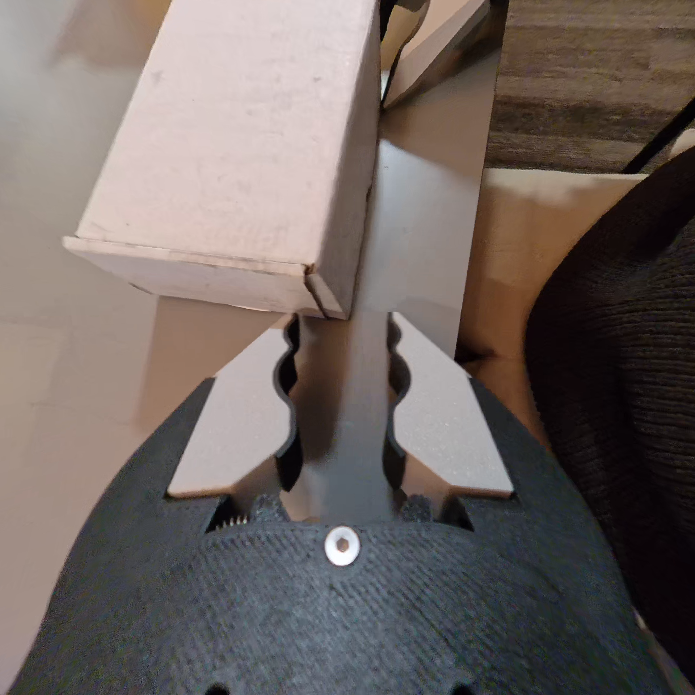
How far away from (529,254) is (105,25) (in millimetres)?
386

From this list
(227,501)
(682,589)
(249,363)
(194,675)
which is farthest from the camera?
(682,589)

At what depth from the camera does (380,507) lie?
0.135m

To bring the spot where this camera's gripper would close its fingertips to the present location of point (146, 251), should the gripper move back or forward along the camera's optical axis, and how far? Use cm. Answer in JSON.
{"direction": "back", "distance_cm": 3.8}

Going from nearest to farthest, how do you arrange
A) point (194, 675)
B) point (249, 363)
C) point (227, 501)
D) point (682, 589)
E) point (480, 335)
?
point (194, 675)
point (227, 501)
point (249, 363)
point (682, 589)
point (480, 335)

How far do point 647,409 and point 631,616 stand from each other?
13.8 centimetres

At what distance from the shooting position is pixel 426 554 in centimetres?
4.9

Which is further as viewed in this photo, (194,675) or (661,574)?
(661,574)

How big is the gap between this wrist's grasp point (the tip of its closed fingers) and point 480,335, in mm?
135

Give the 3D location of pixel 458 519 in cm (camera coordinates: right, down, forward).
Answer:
(2.5, 3.9, 6.5)

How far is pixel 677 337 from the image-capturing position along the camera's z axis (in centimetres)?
13.5

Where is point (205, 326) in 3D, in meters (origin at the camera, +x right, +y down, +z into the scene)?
(-0.080, -0.012, 0.165)

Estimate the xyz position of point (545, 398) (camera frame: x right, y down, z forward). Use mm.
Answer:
(130, 33, 191)

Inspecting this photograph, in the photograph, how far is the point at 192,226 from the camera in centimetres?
11.5

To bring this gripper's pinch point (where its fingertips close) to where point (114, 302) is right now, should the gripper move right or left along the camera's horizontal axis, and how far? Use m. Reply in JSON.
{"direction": "left", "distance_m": 0.139}

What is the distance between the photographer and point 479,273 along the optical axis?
0.804 ft

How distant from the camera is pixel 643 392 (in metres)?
0.143

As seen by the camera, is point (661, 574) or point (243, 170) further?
point (661, 574)

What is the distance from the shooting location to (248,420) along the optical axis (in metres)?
0.079

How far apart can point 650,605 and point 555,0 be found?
73.29 inches

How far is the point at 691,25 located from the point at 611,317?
1.760 meters

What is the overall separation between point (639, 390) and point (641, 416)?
0.013 metres

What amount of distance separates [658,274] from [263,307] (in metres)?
0.207

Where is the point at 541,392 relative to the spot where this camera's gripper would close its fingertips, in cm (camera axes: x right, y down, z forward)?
(12.9, 4.4, 4.1)

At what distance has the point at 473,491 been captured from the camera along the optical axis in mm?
63

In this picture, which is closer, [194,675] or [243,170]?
[194,675]

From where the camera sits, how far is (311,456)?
5.65 inches
